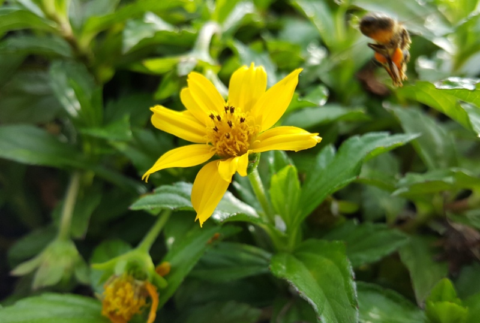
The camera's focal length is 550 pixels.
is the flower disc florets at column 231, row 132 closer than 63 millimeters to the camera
Nope

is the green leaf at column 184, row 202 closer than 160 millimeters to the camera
Yep

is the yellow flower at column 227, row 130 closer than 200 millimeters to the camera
Yep

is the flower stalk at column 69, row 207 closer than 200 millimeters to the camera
Yep

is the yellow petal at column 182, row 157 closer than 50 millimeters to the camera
Nope

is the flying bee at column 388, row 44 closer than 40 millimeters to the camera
Nope

